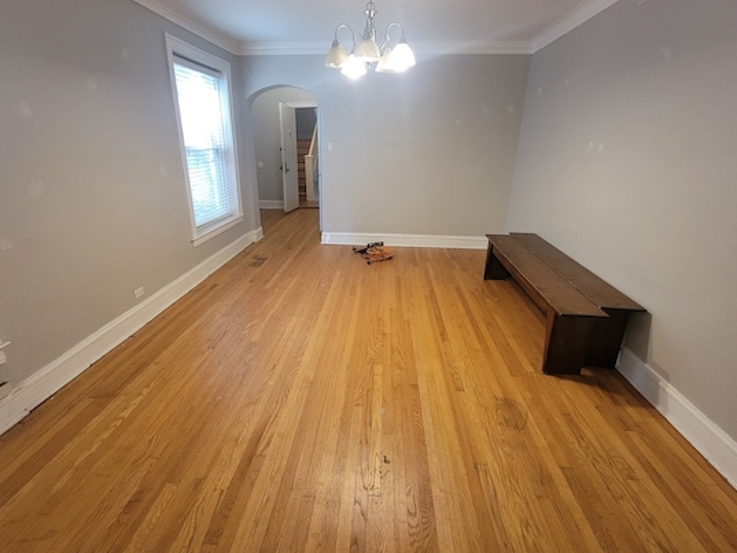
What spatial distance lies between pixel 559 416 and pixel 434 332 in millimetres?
994

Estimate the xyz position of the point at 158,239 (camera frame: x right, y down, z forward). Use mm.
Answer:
(-1733, -312, 2834)

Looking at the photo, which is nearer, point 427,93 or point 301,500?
point 301,500

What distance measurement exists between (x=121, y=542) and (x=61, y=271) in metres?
1.50

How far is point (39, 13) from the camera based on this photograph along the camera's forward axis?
175cm

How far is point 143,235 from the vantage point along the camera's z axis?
8.69ft

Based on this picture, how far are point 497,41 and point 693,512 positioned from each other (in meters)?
4.31

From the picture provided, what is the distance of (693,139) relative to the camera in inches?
69.5

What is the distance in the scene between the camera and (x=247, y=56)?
410 centimetres

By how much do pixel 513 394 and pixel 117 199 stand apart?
288 cm

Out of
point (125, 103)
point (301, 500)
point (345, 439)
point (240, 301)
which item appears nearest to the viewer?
point (301, 500)

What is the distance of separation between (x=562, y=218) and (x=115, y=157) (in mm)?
3587

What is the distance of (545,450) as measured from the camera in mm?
1692

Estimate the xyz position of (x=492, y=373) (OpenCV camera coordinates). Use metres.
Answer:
(0.78, 0.61, 2.24)

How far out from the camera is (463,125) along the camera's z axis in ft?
14.0

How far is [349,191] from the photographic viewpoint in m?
4.63

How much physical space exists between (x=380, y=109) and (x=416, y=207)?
1.31m

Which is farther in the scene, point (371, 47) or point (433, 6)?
point (433, 6)

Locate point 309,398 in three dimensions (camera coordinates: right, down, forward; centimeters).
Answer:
(-34, 68, 198)

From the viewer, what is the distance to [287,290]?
337 cm

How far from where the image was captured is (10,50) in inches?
63.8

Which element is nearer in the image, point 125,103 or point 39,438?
point 39,438

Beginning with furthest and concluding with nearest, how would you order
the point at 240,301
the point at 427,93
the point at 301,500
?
the point at 427,93 → the point at 240,301 → the point at 301,500
